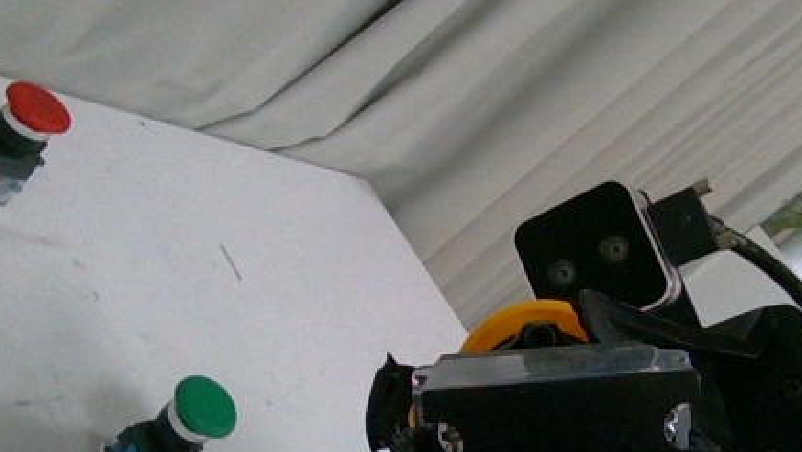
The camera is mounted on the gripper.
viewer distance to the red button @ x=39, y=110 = 44.6 centimeters
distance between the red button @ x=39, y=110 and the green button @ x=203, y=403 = 20.4 centimeters
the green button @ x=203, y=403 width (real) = 3.6 centimeters
